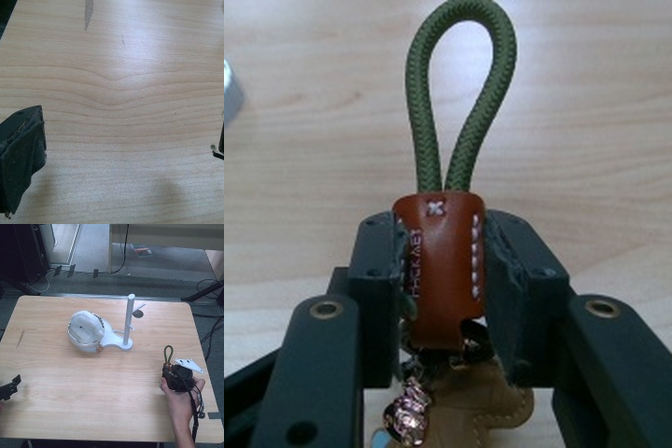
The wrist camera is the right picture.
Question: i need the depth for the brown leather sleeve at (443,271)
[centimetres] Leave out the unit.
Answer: 9.3

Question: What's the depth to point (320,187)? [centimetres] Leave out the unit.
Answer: 18.7

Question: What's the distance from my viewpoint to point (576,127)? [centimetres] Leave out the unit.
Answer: 20.9

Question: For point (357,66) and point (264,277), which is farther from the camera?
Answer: point (357,66)

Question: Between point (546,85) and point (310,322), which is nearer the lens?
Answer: point (310,322)

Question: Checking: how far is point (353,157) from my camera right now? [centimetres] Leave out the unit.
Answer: 19.7

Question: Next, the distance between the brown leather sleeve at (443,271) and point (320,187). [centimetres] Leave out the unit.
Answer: 11.5

